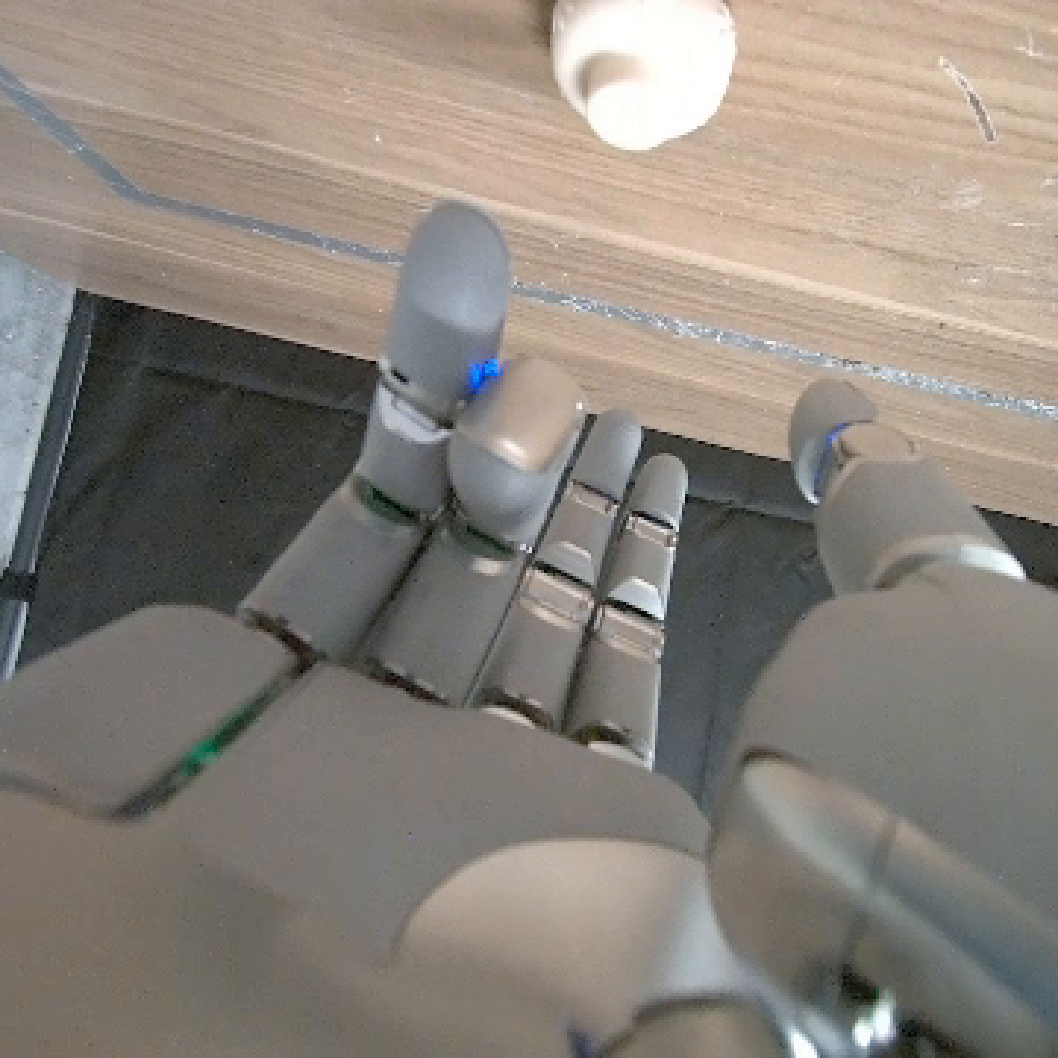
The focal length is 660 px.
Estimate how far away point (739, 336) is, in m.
0.37
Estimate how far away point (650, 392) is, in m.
0.51
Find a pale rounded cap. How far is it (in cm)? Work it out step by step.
Location: (645, 54)
Edges: (556, 74), (730, 74)
Apparent span = 730 - 556 = 174 px
Actual span ≈ 4.6 cm
Depth = focal length · actual span / apparent span = 660 · 4.6 / 174 = 17.4 cm
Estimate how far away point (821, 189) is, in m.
0.23
